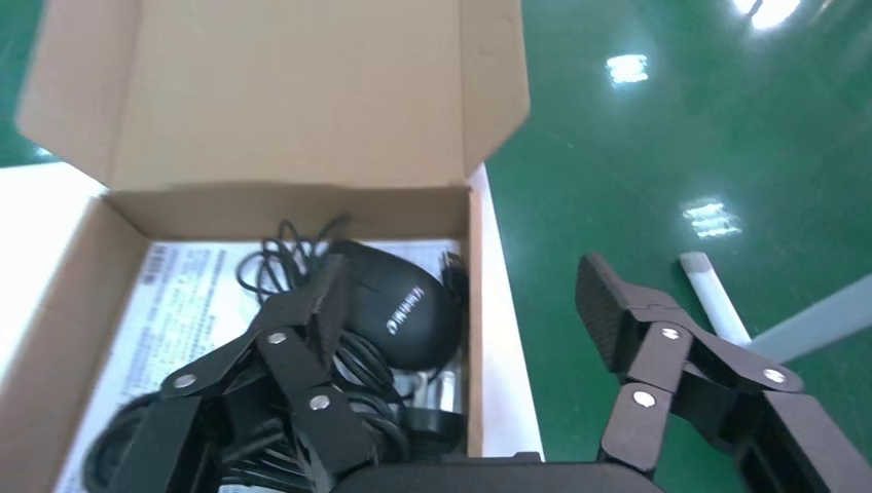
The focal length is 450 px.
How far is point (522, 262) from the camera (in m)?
1.02
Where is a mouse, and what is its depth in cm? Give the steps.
Position in the image: (404, 310)
Edge pixels: (361, 335), (419, 267)
Apparent size = sqrt((419 - 361)**2 + (335 - 267)**2) = 89 px
True size ~ 5.0 cm
Distance from the camera = focal length * true size / apparent size = 450 * 5.0 / 89 = 25.3 cm
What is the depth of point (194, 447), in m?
0.08
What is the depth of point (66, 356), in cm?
25.1
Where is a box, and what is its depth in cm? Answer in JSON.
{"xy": [249, 113], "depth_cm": 28.2}
